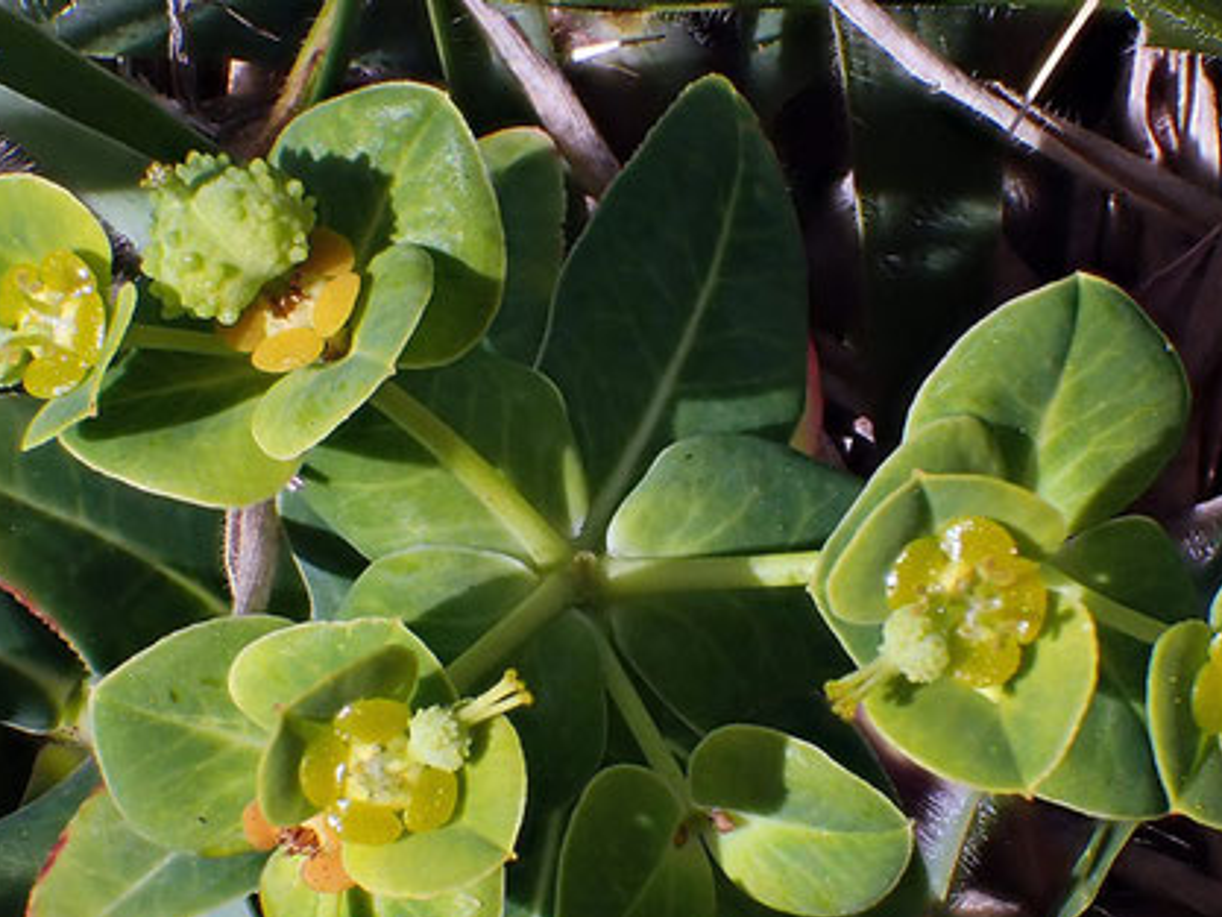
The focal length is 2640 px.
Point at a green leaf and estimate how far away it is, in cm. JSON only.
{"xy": [681, 297], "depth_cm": 11.4}
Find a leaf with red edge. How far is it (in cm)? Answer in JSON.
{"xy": [57, 531], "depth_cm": 11.7}
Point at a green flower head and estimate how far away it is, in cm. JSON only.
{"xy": [397, 763], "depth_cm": 9.5}
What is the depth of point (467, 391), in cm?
10.8
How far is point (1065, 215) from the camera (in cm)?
13.6
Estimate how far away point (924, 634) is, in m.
0.094
